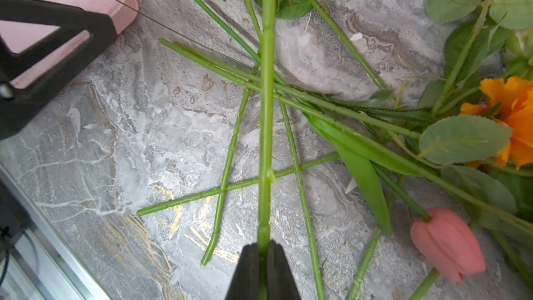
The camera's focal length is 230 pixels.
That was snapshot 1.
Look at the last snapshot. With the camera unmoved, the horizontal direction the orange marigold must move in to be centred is left.
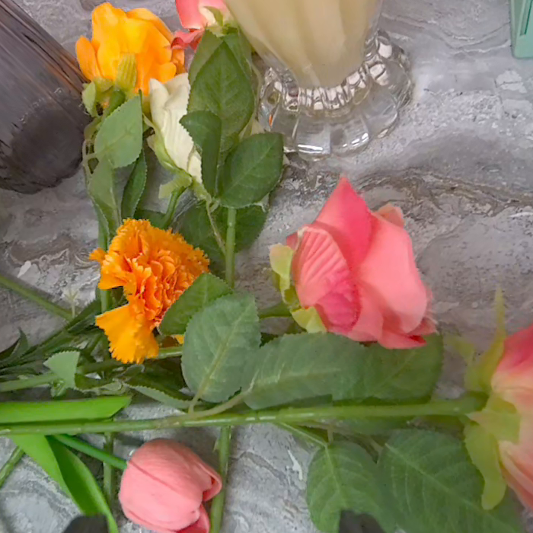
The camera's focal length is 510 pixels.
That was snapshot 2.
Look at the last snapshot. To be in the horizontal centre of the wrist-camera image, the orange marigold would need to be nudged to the right.
